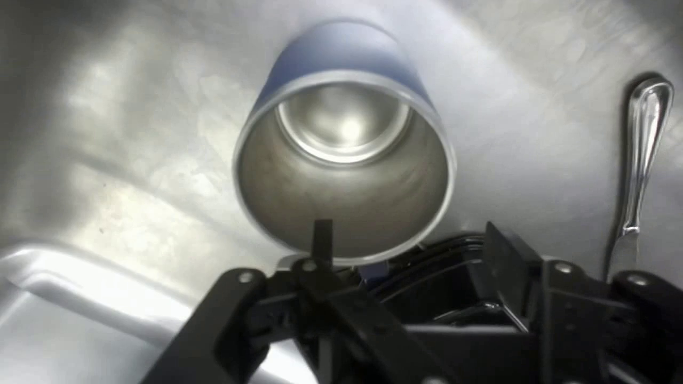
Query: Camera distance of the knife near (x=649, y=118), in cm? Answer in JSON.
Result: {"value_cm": 23.5}
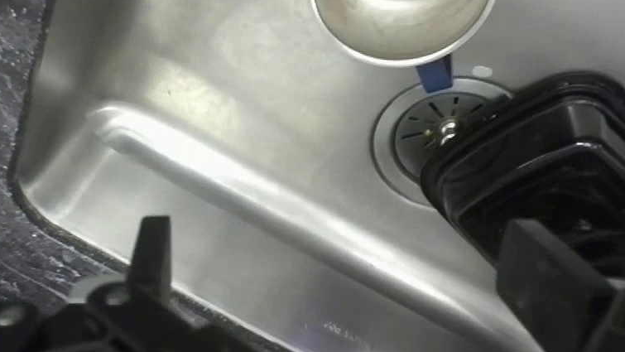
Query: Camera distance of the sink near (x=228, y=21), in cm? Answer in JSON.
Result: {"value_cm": 43.1}
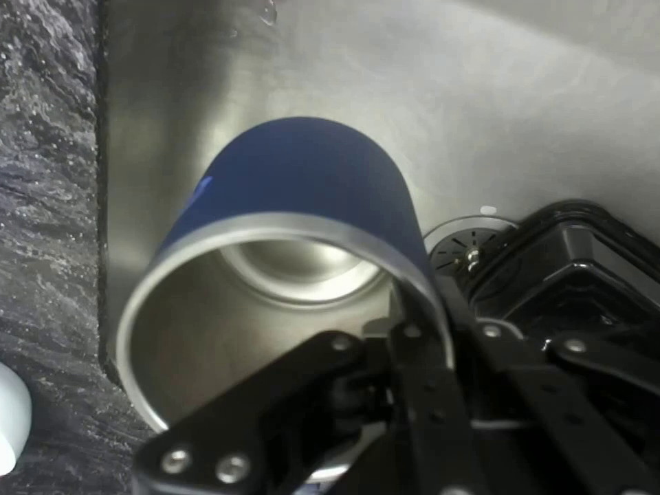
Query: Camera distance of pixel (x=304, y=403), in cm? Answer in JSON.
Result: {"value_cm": 10.3}
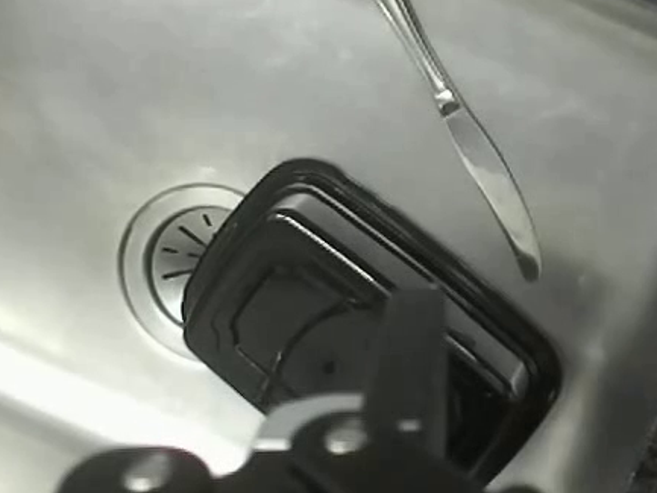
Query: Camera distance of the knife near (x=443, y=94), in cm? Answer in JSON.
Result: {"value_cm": 63.7}
